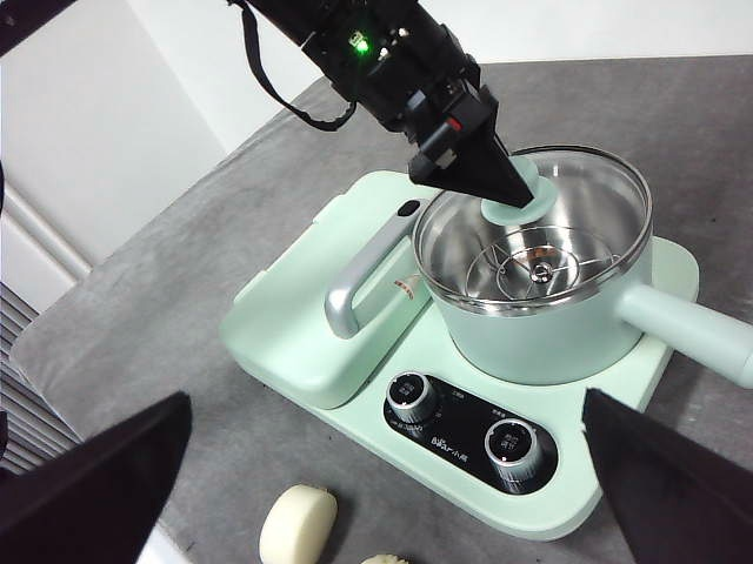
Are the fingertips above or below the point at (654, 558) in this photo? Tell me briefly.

In the photo, the fingertips are above the point at (654, 558).

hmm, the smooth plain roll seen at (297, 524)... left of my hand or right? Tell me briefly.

Left!

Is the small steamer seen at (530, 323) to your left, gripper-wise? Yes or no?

no

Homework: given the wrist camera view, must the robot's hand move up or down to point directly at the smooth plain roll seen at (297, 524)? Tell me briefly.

Down from the camera's view.

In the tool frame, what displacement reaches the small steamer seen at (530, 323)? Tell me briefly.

Shift 8.8 cm right, 7.0 cm down and 18.9 cm forward.

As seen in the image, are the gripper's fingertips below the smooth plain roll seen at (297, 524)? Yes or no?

No.

